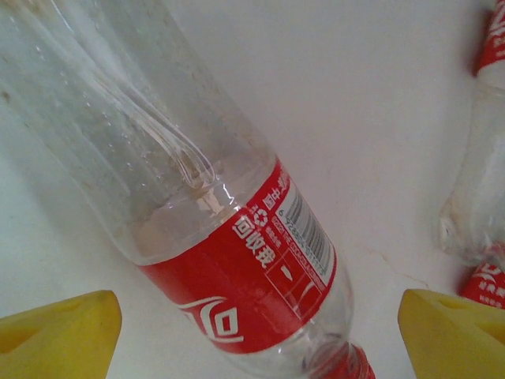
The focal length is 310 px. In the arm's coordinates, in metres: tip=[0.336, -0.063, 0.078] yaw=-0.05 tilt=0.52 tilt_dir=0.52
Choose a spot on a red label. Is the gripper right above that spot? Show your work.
Red label: at (253, 282)
Spot straight below the gripper: (258, 304)
Offset right in the image ≈ -0.001 m
Offset up in the image ≈ 0.009 m
Image right, in the arm's axes = (cos(yaw), sin(yaw)) = (cos(-0.05), sin(-0.05)) = (0.999, -0.050)
Image up, in the arm's axes = (-sin(yaw), cos(yaw)) = (0.050, 0.999)
Move = offset right × image right + offset up × image up = -0.001 × (0.999, -0.050) + 0.009 × (0.050, 0.999) = (-0.001, 0.009) m
Target = tip + move = (0.336, -0.063) + (-0.001, 0.009) = (0.335, -0.054) m
Length of the move = √((-0.001)² + 0.009²) = 0.009 m
Lined up (within 0.02 m)? 0.009 < 0.02, so yes
